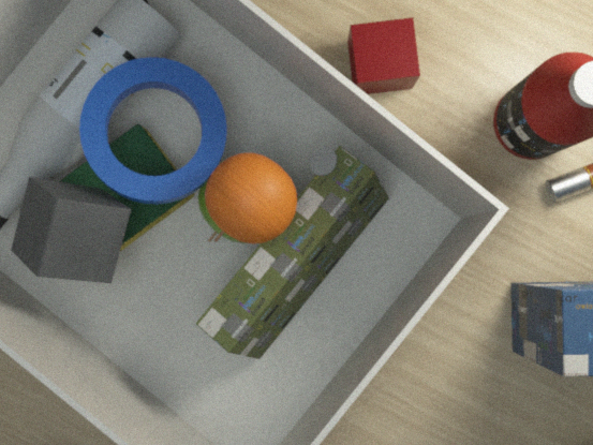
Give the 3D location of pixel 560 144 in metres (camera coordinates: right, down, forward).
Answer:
(0.202, -0.060, 0.701)

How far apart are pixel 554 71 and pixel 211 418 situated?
1.346ft

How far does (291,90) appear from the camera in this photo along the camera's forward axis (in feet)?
2.678

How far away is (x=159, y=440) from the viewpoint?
0.702 metres

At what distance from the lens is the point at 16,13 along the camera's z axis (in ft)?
2.455

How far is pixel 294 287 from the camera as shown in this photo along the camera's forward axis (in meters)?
0.742

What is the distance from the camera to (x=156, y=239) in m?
0.814

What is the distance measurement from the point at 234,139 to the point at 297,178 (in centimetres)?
6.6

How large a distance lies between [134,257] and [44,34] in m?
0.214

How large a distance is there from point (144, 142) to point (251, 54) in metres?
0.126

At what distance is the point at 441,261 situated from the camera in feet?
2.371

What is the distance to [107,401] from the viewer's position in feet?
2.284

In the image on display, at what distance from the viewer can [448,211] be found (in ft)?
2.659

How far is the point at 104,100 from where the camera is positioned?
2.386 ft

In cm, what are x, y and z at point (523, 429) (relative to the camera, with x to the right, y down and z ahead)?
(20.0, 18.2, 80.6)

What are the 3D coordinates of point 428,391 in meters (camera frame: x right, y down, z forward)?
(0.116, 0.149, 0.809)
